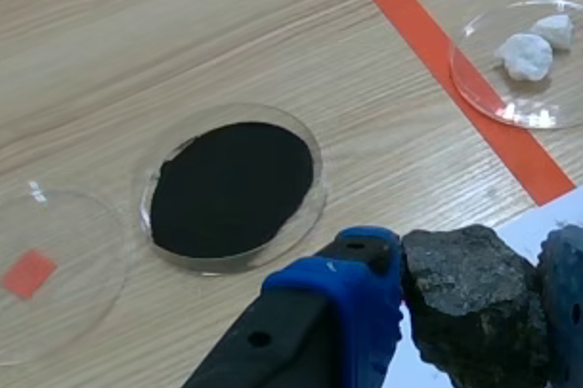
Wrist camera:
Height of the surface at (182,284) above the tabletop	0.0 cm.
